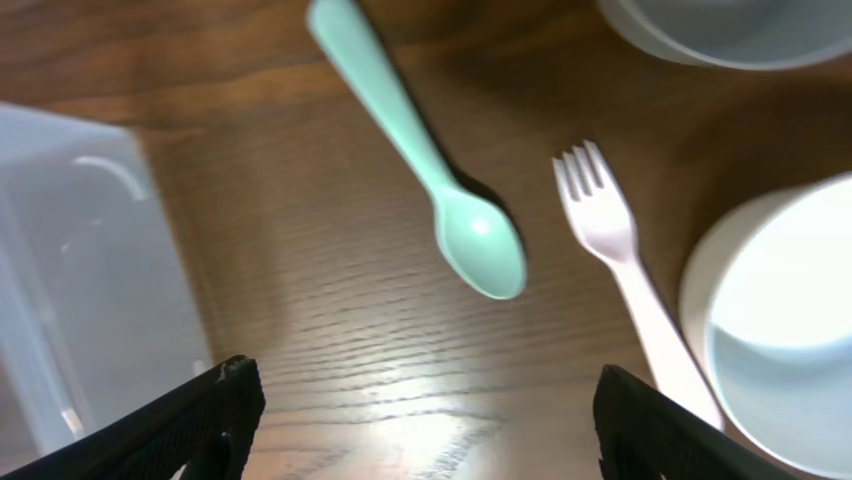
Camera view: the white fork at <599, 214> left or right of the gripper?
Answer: right
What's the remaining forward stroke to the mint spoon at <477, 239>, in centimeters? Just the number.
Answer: 11.1
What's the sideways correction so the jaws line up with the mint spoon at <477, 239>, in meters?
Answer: 0.025 right
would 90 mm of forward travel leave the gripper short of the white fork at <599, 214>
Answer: Yes.
